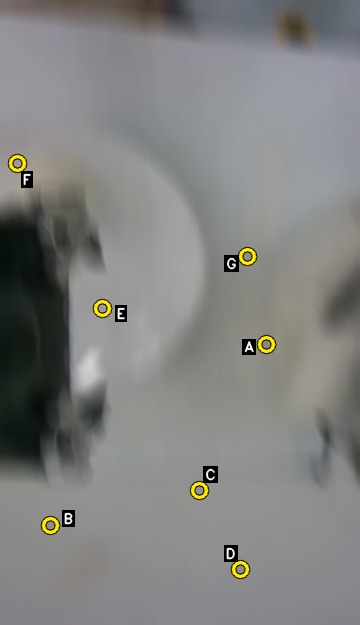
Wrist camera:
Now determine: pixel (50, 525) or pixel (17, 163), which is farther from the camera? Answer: pixel (50, 525)
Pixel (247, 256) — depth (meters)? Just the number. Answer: 0.399
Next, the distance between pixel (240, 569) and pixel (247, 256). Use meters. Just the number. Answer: 0.408
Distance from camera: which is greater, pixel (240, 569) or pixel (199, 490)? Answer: pixel (199, 490)
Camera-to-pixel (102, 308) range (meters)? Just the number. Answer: 0.405
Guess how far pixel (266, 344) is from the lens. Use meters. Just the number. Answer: 0.454
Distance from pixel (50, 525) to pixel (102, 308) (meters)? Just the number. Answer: 0.322
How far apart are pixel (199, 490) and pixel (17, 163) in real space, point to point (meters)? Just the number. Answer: 0.519
